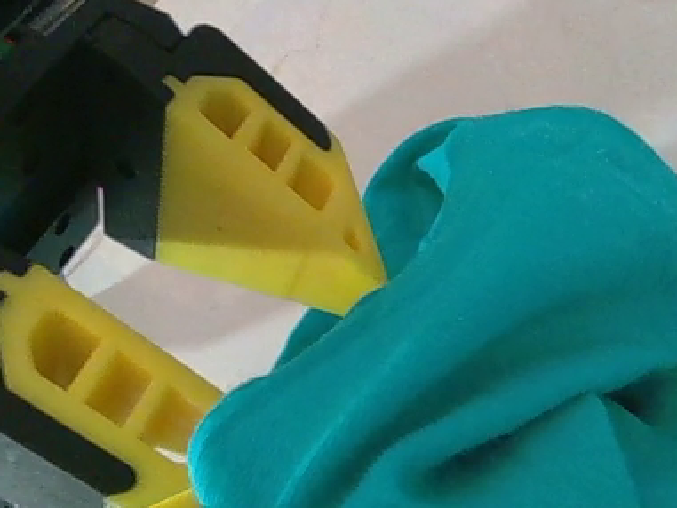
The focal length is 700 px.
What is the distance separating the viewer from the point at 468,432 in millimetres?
84

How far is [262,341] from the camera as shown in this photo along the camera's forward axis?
1.262 feet

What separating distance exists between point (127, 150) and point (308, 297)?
0.177 ft

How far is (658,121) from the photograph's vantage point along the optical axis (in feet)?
1.080

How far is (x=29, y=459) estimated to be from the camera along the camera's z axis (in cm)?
10.1

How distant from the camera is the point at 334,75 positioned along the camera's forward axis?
1.472 ft

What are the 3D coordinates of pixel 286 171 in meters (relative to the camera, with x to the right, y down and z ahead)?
(-0.011, -0.018, 0.149)

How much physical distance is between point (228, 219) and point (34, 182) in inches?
1.69

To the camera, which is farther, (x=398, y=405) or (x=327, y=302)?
(x=327, y=302)

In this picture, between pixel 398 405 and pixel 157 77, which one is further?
pixel 157 77

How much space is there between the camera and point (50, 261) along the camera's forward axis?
16.4cm

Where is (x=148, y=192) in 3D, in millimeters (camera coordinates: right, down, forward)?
(-45, -14, 162)

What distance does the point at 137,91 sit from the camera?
0.140m

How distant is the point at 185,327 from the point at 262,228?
0.280 meters

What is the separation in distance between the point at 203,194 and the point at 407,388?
8.8 centimetres

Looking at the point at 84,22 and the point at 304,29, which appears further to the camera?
the point at 304,29

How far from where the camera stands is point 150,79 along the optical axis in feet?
0.458
